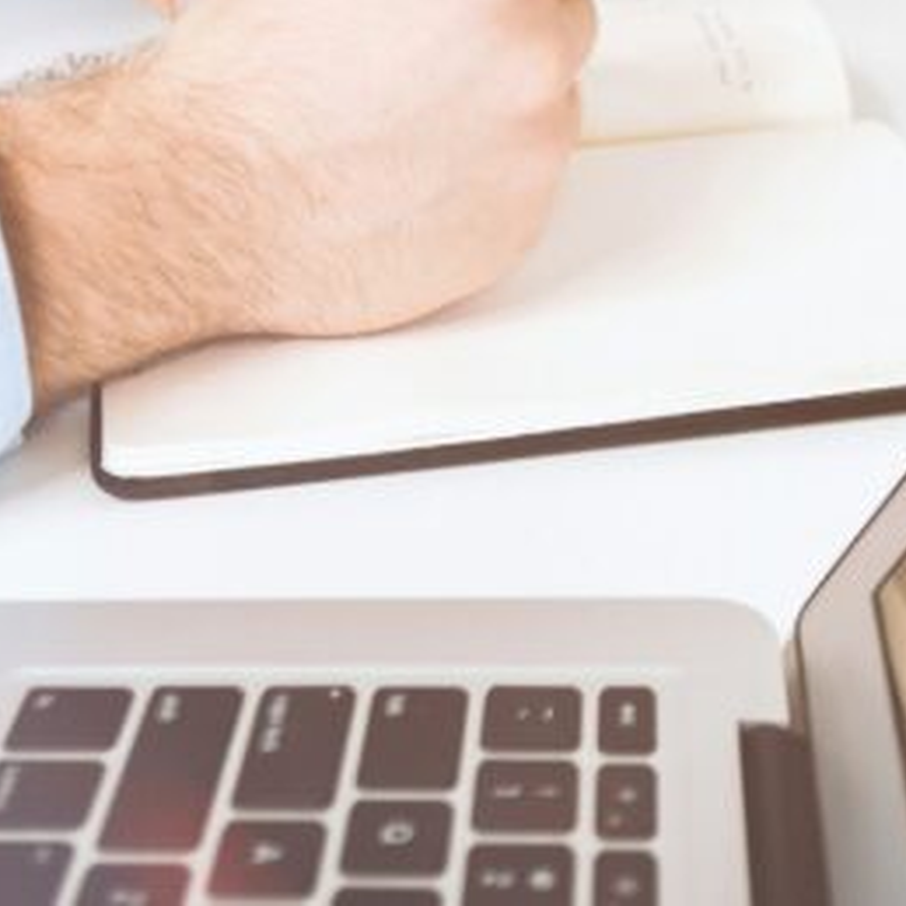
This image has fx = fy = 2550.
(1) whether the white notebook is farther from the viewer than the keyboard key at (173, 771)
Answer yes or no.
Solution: yes
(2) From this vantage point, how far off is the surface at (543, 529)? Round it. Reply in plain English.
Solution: The surface at (543, 529) sits 49 cm from the camera.
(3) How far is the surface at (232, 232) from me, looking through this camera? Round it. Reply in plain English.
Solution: The surface at (232, 232) lies at roughly 54 cm from the camera.
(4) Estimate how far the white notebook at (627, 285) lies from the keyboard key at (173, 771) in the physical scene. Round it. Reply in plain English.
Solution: Taking depth into account, the keyboard key at (173, 771) and the white notebook at (627, 285) are 18 cm apart.
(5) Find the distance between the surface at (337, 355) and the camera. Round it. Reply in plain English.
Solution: Seen from the camera, the surface at (337, 355) lies at a depth of 54 cm.
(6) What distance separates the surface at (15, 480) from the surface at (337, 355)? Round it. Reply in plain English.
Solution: The real-world distance between the surface at (15, 480) and the surface at (337, 355) is approximately 7 cm.
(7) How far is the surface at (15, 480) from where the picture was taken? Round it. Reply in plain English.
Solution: Along the camera's viewing axis, the surface at (15, 480) is 52 cm out.
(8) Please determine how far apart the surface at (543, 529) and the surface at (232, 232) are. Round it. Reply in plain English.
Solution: Taking depth into account, the surface at (543, 529) and the surface at (232, 232) are 10 cm apart.
